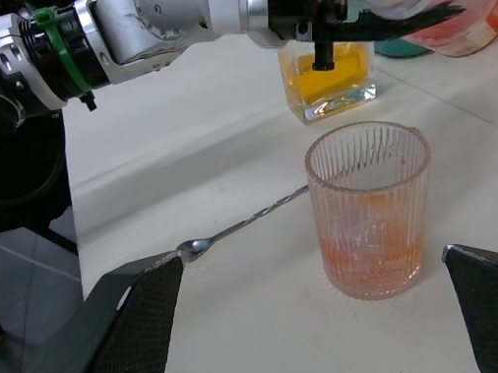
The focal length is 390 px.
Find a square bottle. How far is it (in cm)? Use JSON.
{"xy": [329, 83], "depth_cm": 40.7}
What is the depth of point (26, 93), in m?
0.277
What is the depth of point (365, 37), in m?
0.263
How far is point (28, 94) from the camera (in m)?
0.279
